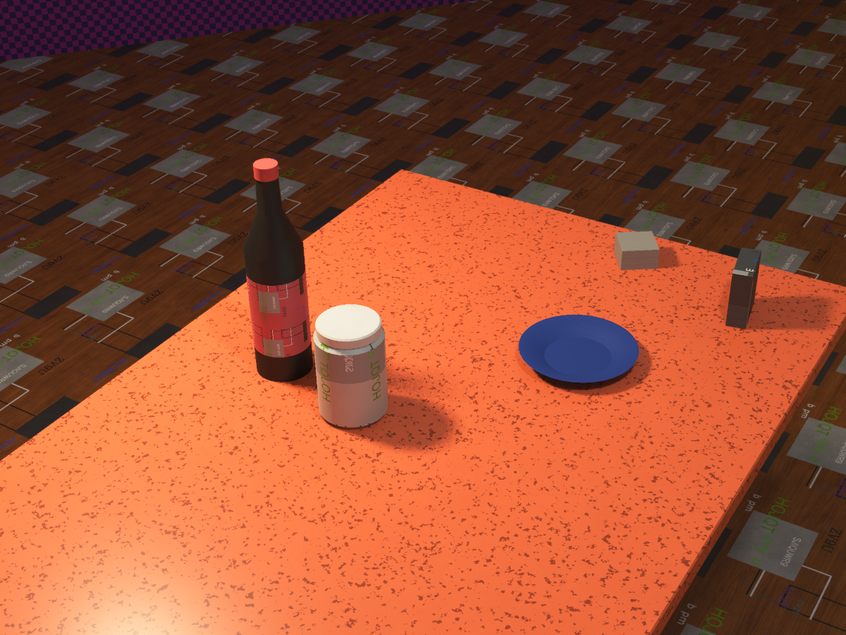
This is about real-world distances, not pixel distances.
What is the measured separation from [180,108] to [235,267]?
3.616 feet

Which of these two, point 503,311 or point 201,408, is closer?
point 201,408

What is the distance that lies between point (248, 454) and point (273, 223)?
11.23 inches

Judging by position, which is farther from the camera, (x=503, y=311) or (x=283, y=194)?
(x=283, y=194)

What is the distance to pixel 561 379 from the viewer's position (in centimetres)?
163.7

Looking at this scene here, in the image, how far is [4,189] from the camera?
12.498 ft

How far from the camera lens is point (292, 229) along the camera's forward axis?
5.209 feet

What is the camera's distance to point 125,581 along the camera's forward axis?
137.4 cm

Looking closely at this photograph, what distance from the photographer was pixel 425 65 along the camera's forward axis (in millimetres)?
4561

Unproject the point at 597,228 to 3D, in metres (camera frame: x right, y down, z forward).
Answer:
(0.276, -0.141, 2.004)

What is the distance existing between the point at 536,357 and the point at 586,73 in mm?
2951

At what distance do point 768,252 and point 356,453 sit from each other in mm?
2147

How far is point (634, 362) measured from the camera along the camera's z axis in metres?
1.666

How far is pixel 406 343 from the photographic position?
1.744 meters

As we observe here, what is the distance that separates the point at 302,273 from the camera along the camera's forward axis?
1.613 m

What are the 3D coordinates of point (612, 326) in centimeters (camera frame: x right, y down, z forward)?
(26.0, 1.2, 174.1)

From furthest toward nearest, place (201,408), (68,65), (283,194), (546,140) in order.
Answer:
(68,65)
(546,140)
(283,194)
(201,408)
